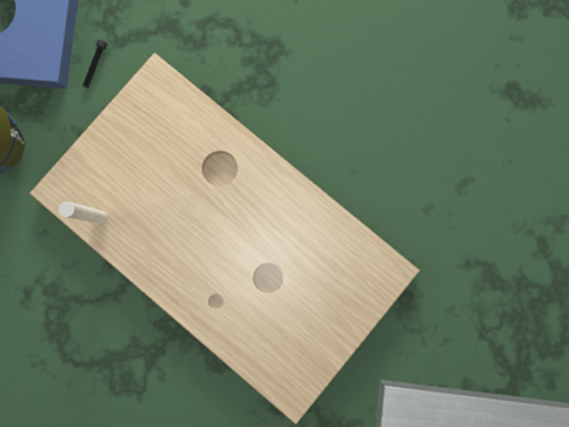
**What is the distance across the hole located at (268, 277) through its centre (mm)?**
17 mm.

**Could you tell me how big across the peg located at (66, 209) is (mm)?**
7 mm.

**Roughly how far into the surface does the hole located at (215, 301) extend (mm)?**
3 mm.

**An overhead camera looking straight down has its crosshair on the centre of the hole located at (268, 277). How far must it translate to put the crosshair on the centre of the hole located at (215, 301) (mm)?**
32 mm.

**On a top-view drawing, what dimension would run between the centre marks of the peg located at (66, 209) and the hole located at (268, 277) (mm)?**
100 mm.

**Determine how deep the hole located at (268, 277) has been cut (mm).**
7 mm.

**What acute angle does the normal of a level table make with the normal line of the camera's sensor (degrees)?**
6 degrees.

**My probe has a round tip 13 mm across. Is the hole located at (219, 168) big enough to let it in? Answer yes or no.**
Yes.

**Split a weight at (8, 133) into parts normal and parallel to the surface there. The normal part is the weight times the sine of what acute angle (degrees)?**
4 degrees.

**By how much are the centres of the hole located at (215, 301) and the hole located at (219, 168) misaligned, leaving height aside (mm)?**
75 mm.

